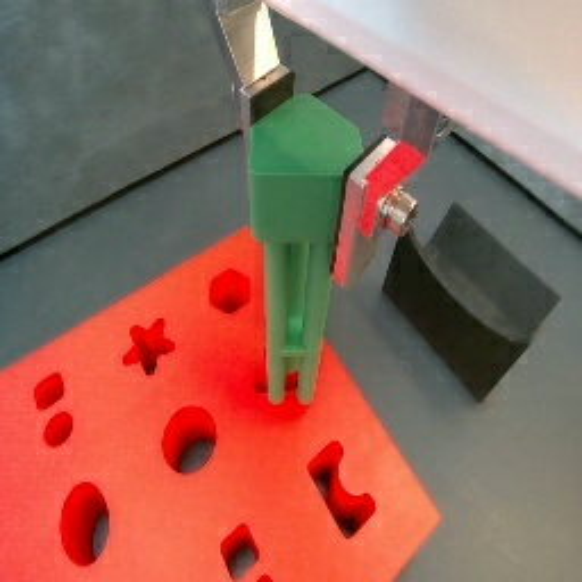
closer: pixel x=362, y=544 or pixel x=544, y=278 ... pixel x=362, y=544
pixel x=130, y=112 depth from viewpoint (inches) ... 15.8
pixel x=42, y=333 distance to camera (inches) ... 12.7
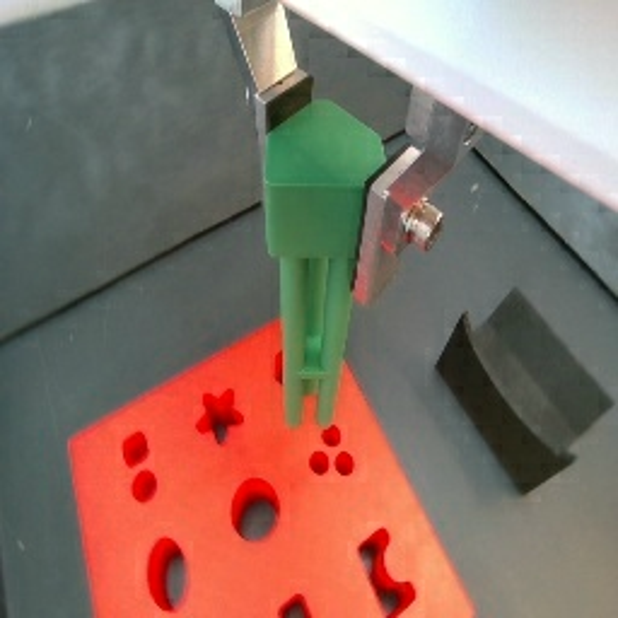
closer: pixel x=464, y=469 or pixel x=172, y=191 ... pixel x=464, y=469
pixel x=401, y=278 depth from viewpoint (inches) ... 17.5
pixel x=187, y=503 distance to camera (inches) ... 11.2
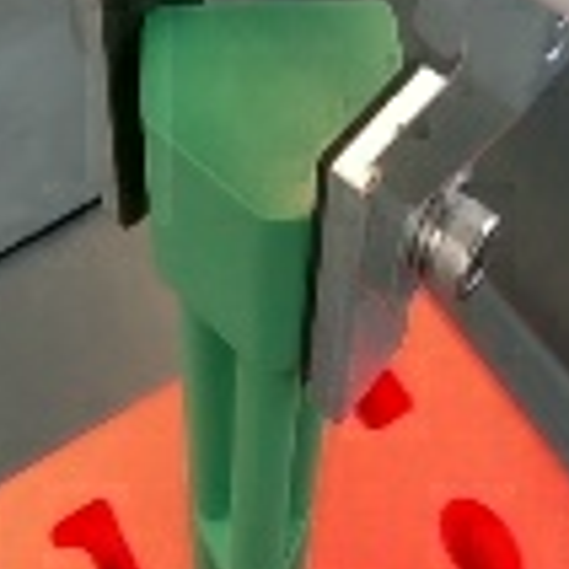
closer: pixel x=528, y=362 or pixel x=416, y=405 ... pixel x=416, y=405
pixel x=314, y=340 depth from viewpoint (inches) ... 5.0
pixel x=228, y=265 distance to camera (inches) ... 4.9
